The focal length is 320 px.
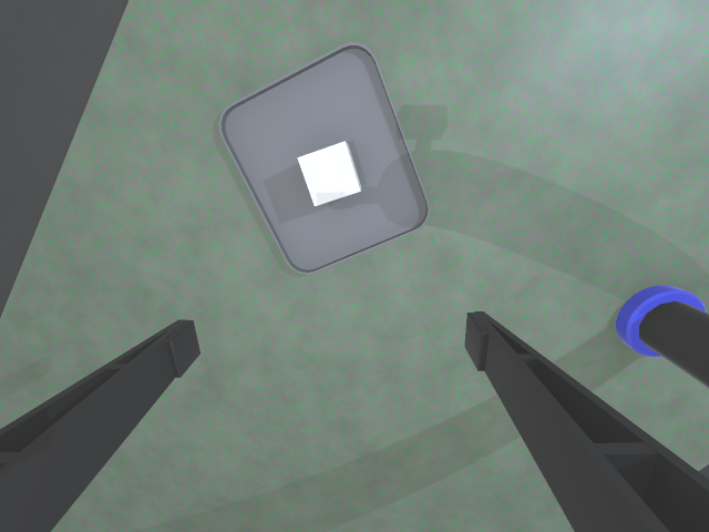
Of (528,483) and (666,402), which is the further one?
(528,483)

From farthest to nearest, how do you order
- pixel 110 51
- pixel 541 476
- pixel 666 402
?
pixel 541 476 > pixel 666 402 > pixel 110 51

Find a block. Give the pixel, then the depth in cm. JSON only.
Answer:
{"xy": [330, 173], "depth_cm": 31.3}

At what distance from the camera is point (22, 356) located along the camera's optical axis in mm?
456

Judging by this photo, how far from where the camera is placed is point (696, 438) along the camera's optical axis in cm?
45.3

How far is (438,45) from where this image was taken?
321mm

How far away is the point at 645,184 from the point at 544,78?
166 millimetres

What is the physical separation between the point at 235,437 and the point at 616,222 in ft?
1.926

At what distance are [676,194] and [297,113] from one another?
0.429 m

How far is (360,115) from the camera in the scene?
341mm

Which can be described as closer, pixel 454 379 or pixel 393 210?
pixel 393 210

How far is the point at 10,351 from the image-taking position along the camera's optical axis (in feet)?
1.491

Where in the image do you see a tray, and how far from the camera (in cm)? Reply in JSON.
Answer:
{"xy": [314, 122], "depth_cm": 34.5}

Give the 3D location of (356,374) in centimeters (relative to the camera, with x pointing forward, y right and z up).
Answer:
(44.3, 0.2, -15.0)

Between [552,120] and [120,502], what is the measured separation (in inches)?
33.29

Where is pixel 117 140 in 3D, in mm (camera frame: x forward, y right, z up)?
(361, -268, 142)

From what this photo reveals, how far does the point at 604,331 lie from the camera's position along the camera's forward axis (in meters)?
0.409

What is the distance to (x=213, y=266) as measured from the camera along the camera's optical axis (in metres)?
0.403

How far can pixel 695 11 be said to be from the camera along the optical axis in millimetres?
305
